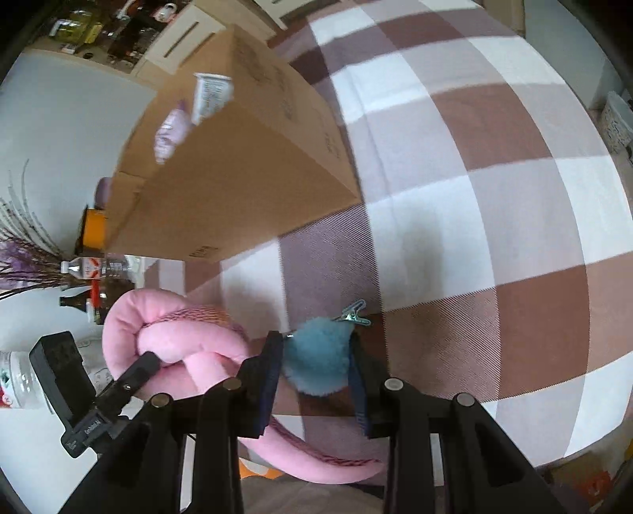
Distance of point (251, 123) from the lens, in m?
0.102 metres

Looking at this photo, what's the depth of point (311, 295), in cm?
24.5 centimetres

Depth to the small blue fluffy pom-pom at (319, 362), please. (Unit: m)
0.113 metres

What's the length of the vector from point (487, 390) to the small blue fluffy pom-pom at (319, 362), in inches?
6.4 inches

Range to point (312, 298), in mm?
245 millimetres

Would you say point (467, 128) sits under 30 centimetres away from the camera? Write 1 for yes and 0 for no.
1

